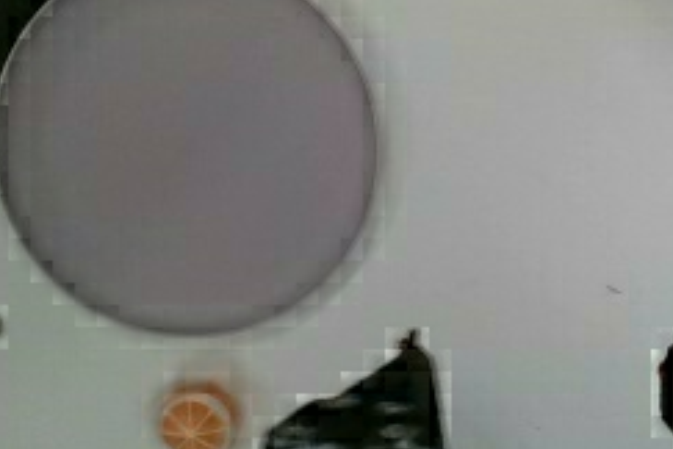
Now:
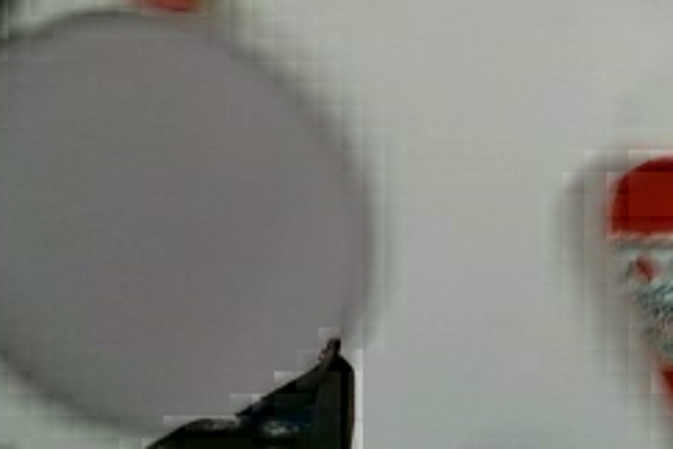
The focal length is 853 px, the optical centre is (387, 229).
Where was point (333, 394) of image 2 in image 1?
on the gripper
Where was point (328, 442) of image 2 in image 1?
on the gripper
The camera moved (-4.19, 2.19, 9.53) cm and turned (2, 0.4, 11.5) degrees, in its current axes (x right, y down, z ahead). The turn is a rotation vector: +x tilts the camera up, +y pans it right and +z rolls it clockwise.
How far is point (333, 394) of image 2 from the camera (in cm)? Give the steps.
Same point in image 1: it moves with the camera, so can't triangulate
Estimated depth ≈ 13.9 cm
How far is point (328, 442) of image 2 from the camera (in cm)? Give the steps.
Same point in image 1: it moves with the camera, so can't triangulate
Estimated depth ≈ 12.3 cm
